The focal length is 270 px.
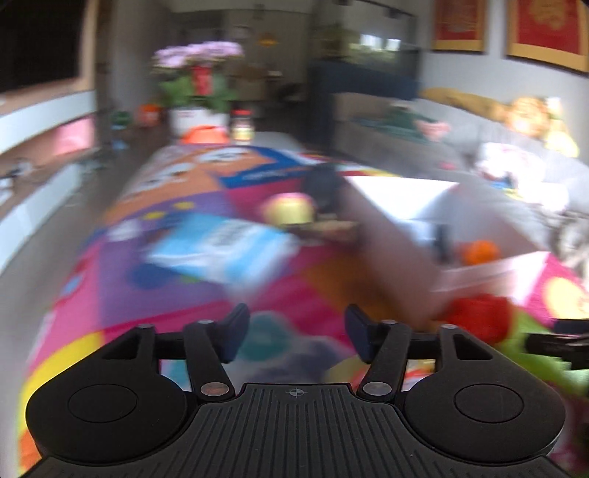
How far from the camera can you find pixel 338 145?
194.7cm

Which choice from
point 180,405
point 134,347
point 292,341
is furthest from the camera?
point 292,341

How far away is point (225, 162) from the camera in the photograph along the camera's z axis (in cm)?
47.9

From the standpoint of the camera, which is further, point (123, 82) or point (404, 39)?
point (123, 82)

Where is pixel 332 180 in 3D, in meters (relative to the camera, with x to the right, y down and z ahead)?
(0.047, -0.080, 0.338)

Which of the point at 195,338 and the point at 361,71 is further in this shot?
the point at 361,71

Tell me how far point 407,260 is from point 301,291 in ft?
0.328

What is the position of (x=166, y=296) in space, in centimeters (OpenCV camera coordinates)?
(-11.3, 4.7, 22.3)

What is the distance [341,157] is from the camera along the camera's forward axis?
6.269ft

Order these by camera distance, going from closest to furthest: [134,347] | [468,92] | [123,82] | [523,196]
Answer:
[134,347], [523,196], [468,92], [123,82]

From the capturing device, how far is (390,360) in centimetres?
7.4

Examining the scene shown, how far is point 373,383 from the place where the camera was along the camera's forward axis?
0.205 feet

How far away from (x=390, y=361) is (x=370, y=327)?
0.033 metres

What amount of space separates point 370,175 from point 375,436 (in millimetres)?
531

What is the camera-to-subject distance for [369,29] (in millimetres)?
2076

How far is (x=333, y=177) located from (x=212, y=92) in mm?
1026

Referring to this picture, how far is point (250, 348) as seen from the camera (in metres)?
0.196

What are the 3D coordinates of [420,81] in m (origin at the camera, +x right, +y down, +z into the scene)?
(1.139, -1.468, 1.991)

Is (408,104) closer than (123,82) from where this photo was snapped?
Yes

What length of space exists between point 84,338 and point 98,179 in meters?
2.185

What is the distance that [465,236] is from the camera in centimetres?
36.3

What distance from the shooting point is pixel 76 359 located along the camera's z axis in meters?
0.147

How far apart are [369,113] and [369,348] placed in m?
2.087
